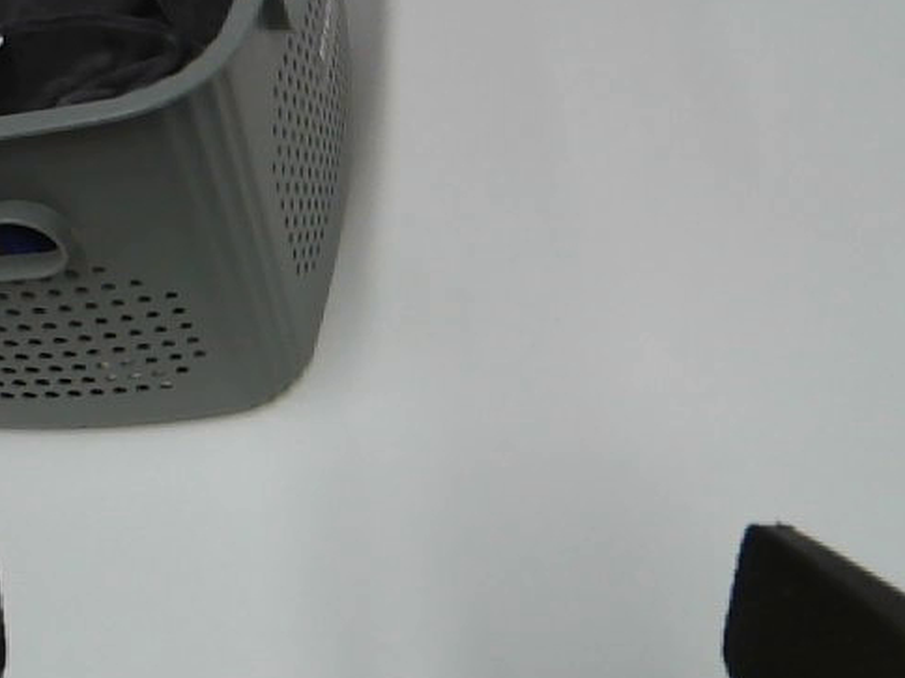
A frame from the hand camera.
Query: Would the very dark navy-black towel at pixel <81, 12> mostly fit inside a crop of the image's right half?
Result: no
Query: If a marble started at the grey perforated basket at pixel <128, 262> and rolled straight toward the right edge of the photo, would it cross the photo's centre line?
Result: yes
Query: If the right half of the photo were blacked out, could you still see the part of the grey perforated basket at pixel <128, 262>?
Result: yes
